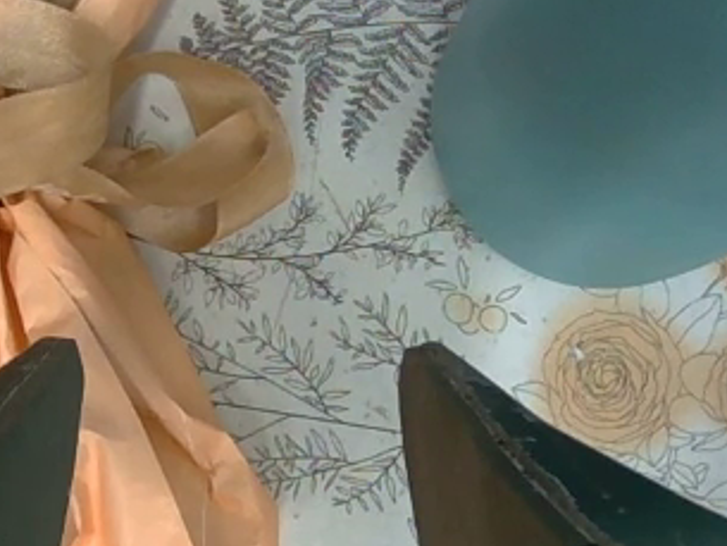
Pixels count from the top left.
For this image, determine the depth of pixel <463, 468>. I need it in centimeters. around 11.3cm
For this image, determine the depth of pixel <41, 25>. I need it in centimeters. around 25.2cm
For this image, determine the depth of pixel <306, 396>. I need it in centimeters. around 31.0cm
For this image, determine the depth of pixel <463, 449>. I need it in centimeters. around 11.2cm
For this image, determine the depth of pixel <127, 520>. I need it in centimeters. around 25.0cm
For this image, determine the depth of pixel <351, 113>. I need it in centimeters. around 31.6cm
